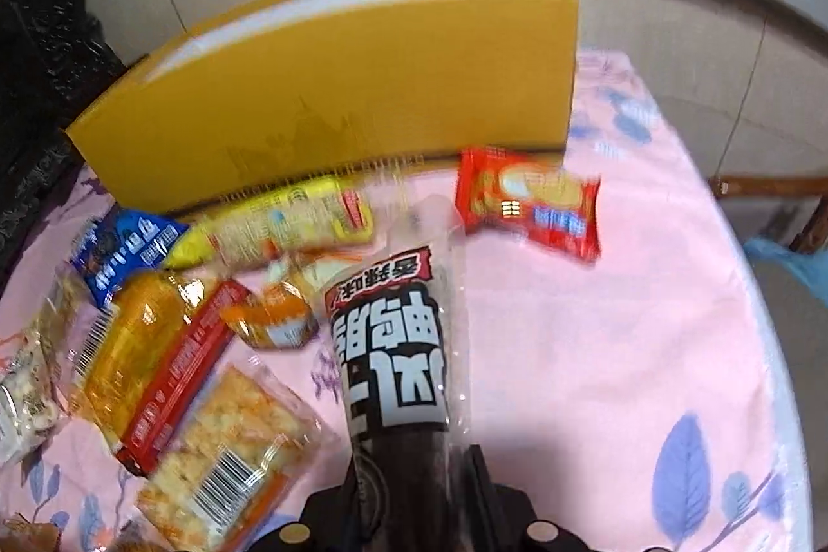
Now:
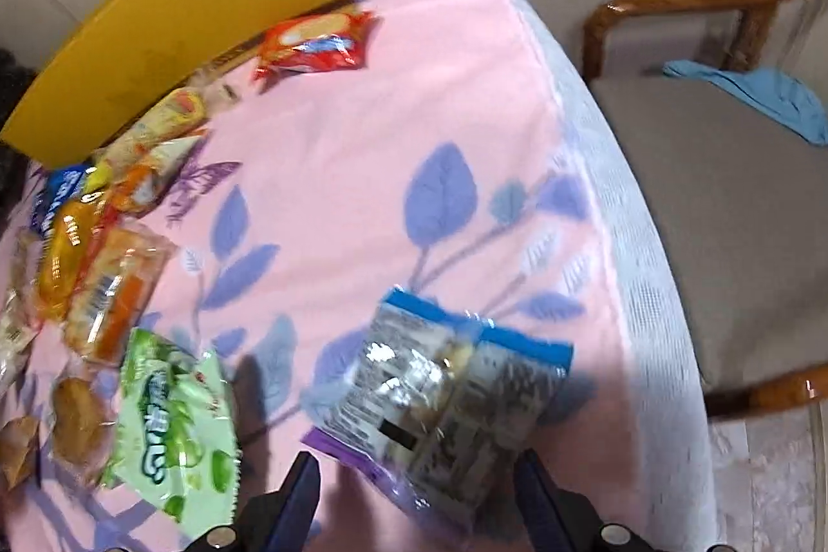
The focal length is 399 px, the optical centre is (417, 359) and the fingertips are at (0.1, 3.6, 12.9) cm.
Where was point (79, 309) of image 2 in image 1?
[177, 482]
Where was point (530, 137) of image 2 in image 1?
[753, 422]
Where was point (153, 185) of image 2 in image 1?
[304, 328]
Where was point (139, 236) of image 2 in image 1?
[287, 410]
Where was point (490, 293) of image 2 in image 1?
out of view
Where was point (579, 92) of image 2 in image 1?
[781, 367]
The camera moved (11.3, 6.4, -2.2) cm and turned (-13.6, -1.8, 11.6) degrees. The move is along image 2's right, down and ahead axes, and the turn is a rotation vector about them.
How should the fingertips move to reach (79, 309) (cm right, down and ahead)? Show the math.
Same point in image 1: (177, 482)
Lens distortion: too large to triangulate
Depth ≈ 16.9 cm
Right of the camera ≈ -19.9 cm
Down from the camera ≈ -2.9 cm
From the fingertips = (right, down, depth) − fingertips = (-19.9, -2.9, 16.9) − (0.1, 3.6, 12.9) = (-20.0, -6.5, 4.0) cm
Between the fingers? no
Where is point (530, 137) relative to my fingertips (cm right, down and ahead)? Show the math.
Same point in image 1: (753, 422)
Lens distortion: too large to triangulate
Depth ≈ 15.3 cm
Right of the camera ≈ 5.0 cm
Down from the camera ≈ -9.9 cm
From the fingertips = (right, down, depth) − fingertips = (5.0, -9.9, 15.3) − (0.1, 3.6, 12.9) = (4.9, -13.5, 2.4) cm
Between the fingers? no
